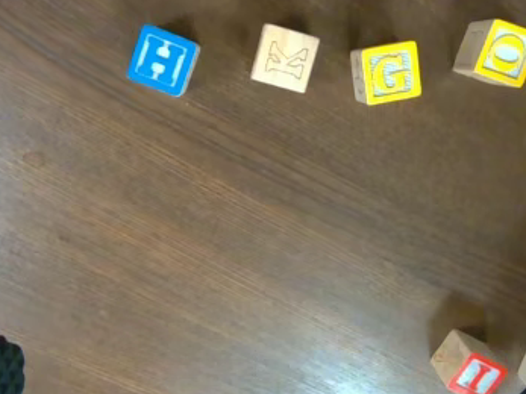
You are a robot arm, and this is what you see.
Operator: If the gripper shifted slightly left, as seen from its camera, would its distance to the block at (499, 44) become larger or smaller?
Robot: larger
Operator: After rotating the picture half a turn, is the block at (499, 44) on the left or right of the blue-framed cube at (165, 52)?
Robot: left
